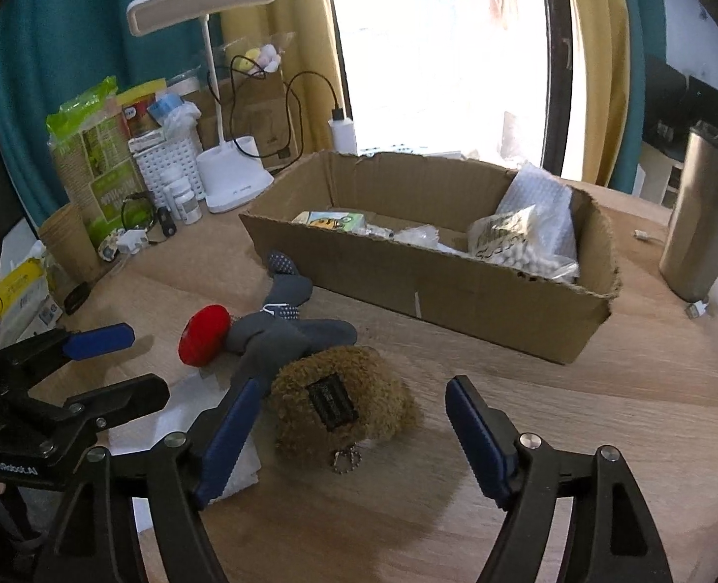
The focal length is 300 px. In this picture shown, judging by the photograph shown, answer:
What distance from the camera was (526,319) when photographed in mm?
149

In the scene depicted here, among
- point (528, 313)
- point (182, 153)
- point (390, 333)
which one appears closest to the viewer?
point (528, 313)

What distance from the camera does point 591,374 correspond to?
150 mm

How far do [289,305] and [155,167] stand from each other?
1.176 ft

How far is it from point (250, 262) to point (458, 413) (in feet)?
0.799

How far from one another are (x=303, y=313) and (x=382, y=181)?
0.147 meters

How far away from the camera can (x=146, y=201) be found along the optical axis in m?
0.378

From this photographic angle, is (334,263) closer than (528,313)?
No

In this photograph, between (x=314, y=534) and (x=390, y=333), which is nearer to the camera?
(x=314, y=534)

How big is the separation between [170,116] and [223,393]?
39.5cm

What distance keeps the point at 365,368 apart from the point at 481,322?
7.9cm

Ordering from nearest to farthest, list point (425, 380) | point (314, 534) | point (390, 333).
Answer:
1. point (314, 534)
2. point (425, 380)
3. point (390, 333)

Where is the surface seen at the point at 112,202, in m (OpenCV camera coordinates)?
(-0.387, -0.143, 0.346)

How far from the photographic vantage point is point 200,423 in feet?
0.255

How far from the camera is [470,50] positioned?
1.132m

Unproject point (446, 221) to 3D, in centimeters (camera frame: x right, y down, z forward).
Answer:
(8.1, -6.5, 26.9)

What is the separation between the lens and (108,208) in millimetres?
344

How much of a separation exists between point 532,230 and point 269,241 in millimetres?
188

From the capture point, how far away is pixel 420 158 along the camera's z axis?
24.5cm

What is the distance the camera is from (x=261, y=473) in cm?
14.0

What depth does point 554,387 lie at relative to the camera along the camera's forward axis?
5.97 inches

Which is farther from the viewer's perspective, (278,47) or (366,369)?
(278,47)

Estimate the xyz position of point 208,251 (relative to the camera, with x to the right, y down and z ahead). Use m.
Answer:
(-0.169, -0.046, 0.310)
